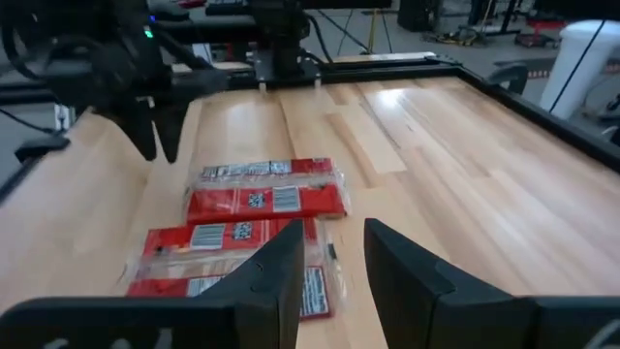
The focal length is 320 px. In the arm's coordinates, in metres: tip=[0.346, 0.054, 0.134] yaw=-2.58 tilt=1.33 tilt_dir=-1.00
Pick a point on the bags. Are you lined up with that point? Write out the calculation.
Bags: pixel (261, 198)
Where the gripper would land if lowered vertically: below the image
Gap right in the image ≈ -0.062 m
Gap up in the image ≈ 0.178 m
Image right, in the arm's axes = (cos(yaw), sin(yaw)) = (cos(-2.58), sin(-2.58)) = (-0.846, -0.533)
Image up, in the arm's axes = (-sin(yaw), cos(yaw)) = (0.533, -0.846)
Move = gap right × image right + gap up × image up = -0.062 × (-0.846, -0.533) + 0.178 × (0.533, -0.846) = (0.147, -0.118) m
Target = tip + move = (0.346, 0.054) + (0.147, -0.118) = (0.493, -0.064) m
Length of the move = √(0.147² + (-0.118)²) = 0.189 m
Lined up (within 0.02 m)? 0.189 ≥ 0.02, so no
